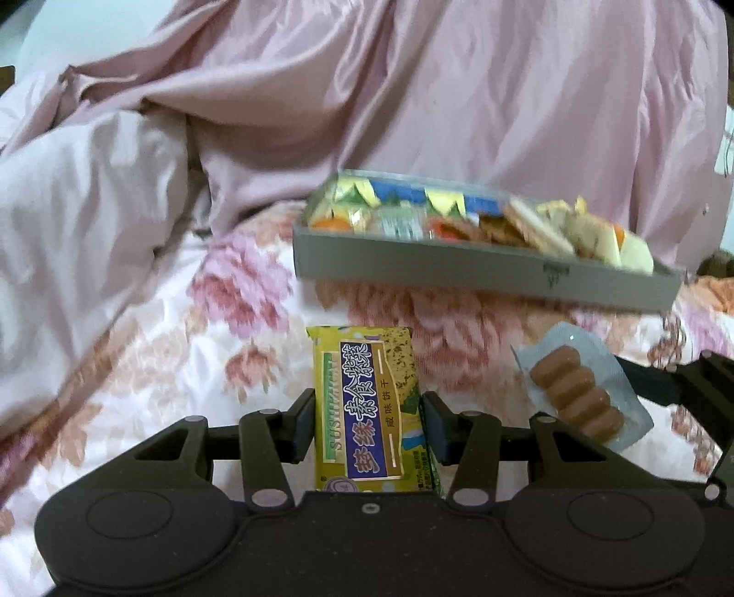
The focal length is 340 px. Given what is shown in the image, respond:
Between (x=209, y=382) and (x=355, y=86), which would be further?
(x=355, y=86)

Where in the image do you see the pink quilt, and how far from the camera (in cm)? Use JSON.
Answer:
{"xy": [459, 92], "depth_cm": 46.3}

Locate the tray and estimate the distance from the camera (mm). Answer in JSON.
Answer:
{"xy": [482, 271], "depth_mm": 220}

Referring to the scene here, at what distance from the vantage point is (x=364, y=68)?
14.31 inches

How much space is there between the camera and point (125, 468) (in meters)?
0.06

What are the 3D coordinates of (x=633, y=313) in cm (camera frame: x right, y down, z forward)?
(24.8, -0.3, 25.3)

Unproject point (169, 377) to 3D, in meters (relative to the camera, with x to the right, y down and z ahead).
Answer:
(-0.153, 0.047, 0.227)

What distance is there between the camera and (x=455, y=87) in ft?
1.51

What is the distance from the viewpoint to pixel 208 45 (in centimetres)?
33.0

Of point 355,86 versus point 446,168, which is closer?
point 355,86

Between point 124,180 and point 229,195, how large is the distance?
0.445ft

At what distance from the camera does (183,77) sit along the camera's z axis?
23.2 cm

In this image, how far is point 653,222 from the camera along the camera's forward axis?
0.50 metres

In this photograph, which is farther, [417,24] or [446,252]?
[417,24]

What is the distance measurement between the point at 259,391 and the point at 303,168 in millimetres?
327

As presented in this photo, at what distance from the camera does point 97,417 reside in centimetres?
17.8

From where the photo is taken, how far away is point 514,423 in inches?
8.72

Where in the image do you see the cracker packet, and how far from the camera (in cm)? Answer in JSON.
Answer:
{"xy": [367, 404], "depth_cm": 13.9}

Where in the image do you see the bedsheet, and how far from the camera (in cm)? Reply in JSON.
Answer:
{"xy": [207, 331], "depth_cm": 25.2}

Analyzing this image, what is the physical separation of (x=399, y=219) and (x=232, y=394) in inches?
6.86

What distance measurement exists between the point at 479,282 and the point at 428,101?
415mm
